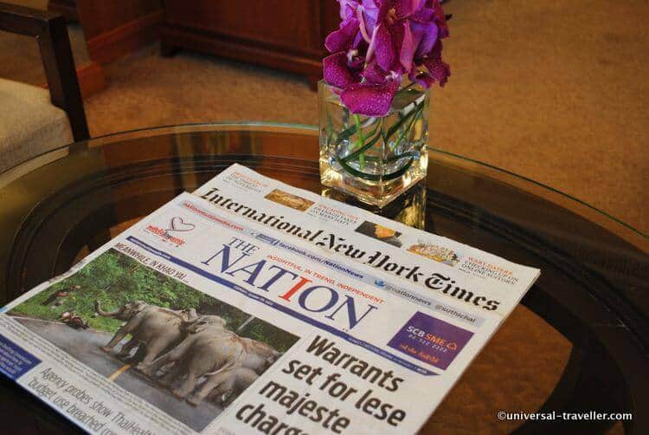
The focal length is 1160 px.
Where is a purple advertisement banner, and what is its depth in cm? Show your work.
Position in the image: (430, 340)
Edges: (392, 337), (465, 343)
Size in the image = √((465 − 392)² + (343 − 337)²) = 73 px
Actual size ≈ 5.7 cm
Distance = focal length × actual size ÷ size in the image = 1160 × 5.7 ÷ 73 = 90.6 cm
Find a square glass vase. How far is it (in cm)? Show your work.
Position in the image: (373, 146)
Edges: (320, 151), (427, 140)
Size in the image = √((427 − 320)² + (151 − 140)²) = 108 px
Actual size ≈ 9.8 cm
Distance = focal length × actual size ÷ size in the image = 1160 × 9.8 ÷ 108 = 105.3 cm
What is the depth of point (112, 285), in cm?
96.2
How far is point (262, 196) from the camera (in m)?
1.08
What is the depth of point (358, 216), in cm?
104.9
